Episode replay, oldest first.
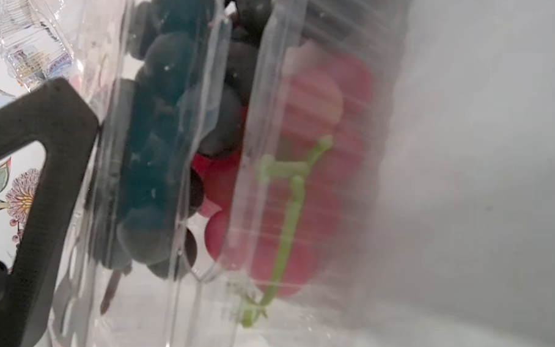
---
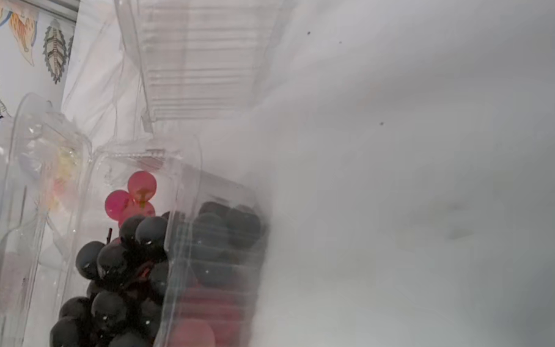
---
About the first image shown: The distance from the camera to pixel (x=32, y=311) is 95 mm.
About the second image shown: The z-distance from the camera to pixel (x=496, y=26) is 147 mm.
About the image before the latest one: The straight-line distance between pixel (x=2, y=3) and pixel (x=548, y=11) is 663 mm.
